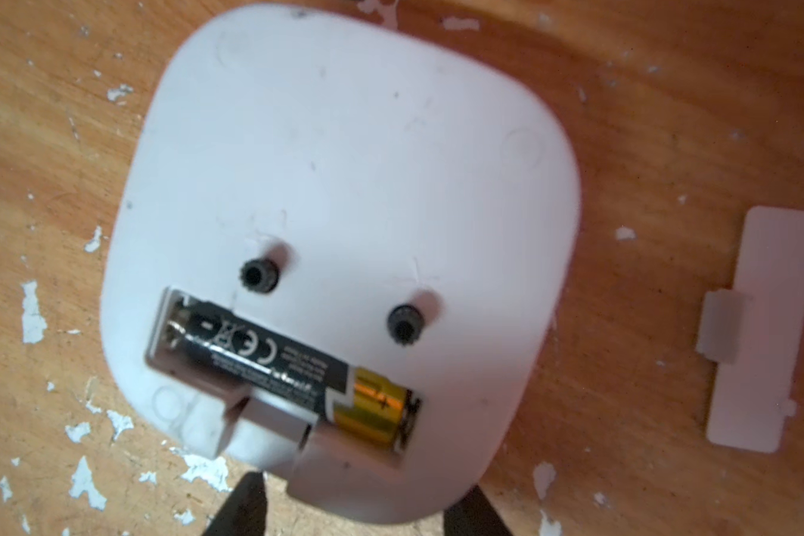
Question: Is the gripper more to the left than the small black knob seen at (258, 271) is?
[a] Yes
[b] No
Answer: b

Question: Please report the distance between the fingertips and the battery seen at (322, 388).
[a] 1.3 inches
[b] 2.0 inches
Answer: a

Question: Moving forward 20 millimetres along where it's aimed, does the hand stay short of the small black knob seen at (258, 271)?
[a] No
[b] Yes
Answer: a

